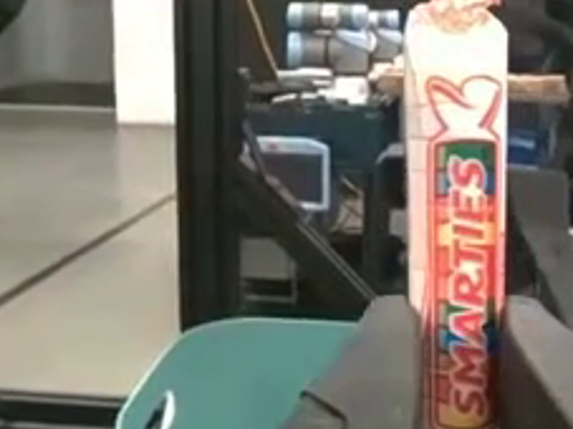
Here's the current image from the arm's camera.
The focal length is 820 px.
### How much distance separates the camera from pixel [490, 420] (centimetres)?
10.0 centimetres

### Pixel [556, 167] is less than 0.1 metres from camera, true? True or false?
False

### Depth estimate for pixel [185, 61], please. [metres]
0.548 metres

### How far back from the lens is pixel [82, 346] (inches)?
114.2 inches

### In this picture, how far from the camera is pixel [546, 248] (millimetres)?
244 millimetres

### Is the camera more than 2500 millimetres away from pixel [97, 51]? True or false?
True

